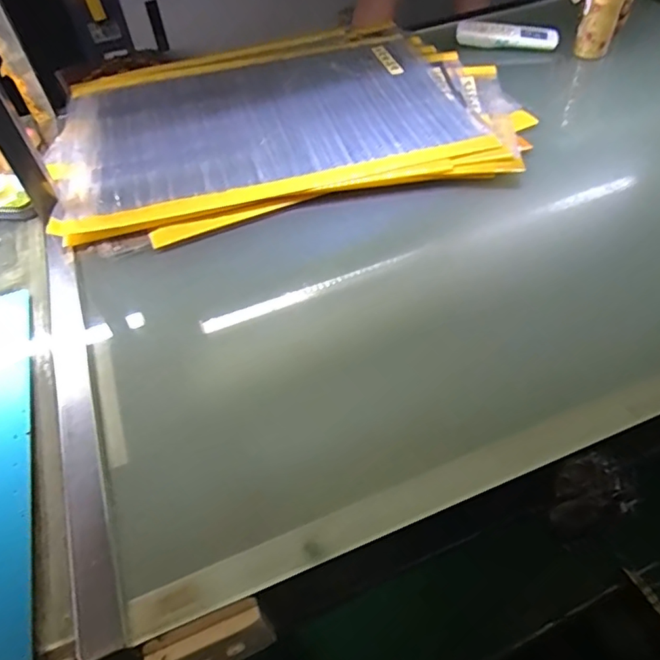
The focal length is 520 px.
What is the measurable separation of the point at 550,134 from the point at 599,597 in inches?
31.03

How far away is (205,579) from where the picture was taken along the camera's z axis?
0.373 meters

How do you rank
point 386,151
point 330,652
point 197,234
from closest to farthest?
point 197,234
point 386,151
point 330,652

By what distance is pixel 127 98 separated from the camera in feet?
2.672

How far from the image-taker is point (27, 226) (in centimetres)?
62.6

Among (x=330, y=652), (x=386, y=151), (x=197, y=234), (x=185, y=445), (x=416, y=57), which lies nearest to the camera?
(x=185, y=445)

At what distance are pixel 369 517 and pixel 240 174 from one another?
0.455m

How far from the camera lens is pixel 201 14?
1.561 meters

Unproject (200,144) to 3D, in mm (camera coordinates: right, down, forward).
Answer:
(-178, -254, 715)

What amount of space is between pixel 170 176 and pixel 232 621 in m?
0.514

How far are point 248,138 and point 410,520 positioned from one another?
55.2 cm

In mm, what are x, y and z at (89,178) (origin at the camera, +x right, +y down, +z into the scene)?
(-308, -195, 668)

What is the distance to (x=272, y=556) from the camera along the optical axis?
1.249 ft

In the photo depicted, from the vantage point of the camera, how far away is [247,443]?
0.472 meters

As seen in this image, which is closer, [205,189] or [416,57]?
[205,189]

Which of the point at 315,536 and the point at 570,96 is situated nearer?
the point at 315,536

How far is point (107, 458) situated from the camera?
0.433 meters

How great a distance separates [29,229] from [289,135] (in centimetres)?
35.0

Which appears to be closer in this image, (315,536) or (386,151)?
(315,536)

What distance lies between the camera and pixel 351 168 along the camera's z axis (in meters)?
0.655

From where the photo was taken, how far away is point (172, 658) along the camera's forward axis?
37.3 centimetres

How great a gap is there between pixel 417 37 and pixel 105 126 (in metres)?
0.530

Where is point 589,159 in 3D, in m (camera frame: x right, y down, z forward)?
(0.466, -0.307, 0.936)
